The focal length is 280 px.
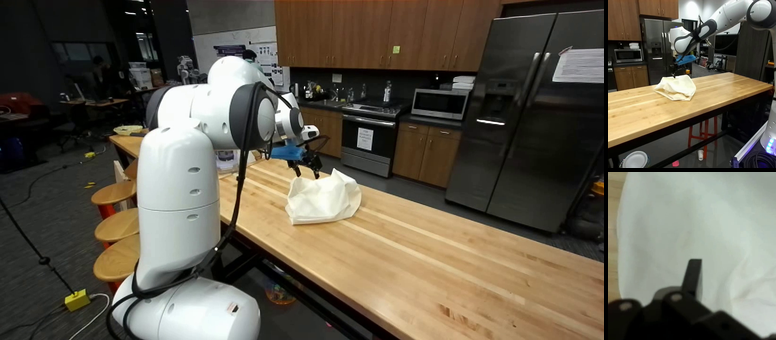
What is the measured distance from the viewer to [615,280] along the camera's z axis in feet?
1.417

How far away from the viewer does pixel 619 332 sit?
3.82 inches

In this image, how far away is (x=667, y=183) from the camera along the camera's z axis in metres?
0.273

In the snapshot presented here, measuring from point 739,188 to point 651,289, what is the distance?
13.1 cm

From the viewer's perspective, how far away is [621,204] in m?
0.272

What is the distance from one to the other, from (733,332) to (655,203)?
0.207 metres

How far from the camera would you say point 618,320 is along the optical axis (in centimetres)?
10.3

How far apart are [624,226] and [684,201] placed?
6.3 centimetres

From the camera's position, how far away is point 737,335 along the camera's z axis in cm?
8.6

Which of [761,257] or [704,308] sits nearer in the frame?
[704,308]

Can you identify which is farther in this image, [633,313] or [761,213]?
[761,213]

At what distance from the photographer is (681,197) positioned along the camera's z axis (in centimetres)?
28.0

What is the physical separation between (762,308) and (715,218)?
0.111 m

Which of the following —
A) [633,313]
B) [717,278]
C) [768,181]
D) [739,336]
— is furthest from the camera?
[717,278]

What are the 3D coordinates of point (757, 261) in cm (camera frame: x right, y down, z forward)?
(7.2, 0.7, 29.9)

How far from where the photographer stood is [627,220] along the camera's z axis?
0.268 metres

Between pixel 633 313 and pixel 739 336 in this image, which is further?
pixel 633 313

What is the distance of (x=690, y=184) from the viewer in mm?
276

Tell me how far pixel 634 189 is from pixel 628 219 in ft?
0.096

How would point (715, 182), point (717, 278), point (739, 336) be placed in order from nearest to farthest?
point (739, 336) → point (715, 182) → point (717, 278)

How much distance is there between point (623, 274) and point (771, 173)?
16.4cm

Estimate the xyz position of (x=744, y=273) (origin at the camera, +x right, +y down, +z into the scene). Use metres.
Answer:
(0.059, 0.020, 0.305)

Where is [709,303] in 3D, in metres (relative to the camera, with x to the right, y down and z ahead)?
(0.020, 0.053, 0.309)
